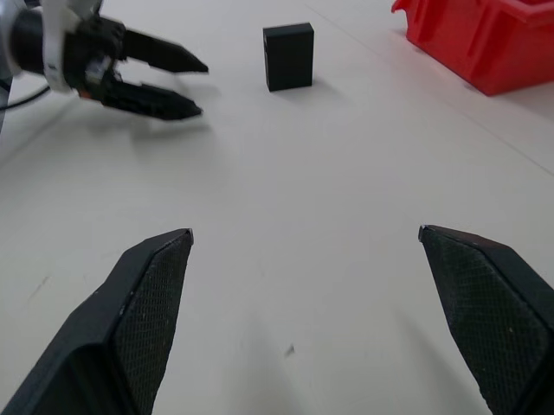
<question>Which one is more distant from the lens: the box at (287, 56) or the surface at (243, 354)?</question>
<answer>The box at (287, 56).</answer>
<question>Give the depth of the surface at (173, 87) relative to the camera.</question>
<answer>34.6 cm.</answer>
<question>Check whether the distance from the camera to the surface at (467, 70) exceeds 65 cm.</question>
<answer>No.</answer>
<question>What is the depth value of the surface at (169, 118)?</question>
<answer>28.4 cm.</answer>
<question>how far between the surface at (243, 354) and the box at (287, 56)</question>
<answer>26.0 cm.</answer>
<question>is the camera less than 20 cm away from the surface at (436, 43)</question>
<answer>No.</answer>
